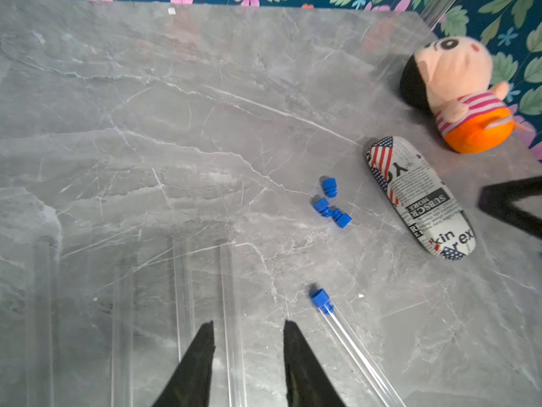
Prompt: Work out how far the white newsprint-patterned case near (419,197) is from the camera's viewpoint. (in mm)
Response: Roughly 284 millimetres from the viewpoint.

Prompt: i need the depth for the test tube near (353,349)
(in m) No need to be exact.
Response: It's 0.23 metres away.

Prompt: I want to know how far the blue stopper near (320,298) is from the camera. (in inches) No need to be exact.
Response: Maybe 9 inches.

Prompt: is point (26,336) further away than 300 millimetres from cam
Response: Nope.

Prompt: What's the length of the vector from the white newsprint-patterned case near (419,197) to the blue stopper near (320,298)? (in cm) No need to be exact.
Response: roughly 17 centimetres

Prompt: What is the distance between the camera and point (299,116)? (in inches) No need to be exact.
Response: Point (299,116) sits about 13 inches away.

